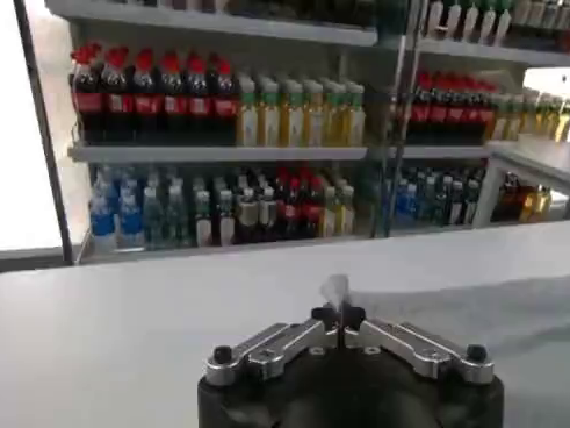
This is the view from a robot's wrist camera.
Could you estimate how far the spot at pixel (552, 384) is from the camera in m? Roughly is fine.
0.3 m

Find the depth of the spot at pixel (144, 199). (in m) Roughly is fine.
1.2 m

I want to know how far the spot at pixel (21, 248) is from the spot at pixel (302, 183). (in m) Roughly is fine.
1.3 m

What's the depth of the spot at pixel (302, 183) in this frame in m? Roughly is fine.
1.3 m

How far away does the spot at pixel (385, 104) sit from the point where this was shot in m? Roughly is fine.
1.2 m

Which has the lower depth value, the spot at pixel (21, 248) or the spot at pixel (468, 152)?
the spot at pixel (468, 152)

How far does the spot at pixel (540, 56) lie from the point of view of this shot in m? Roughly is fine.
1.4 m

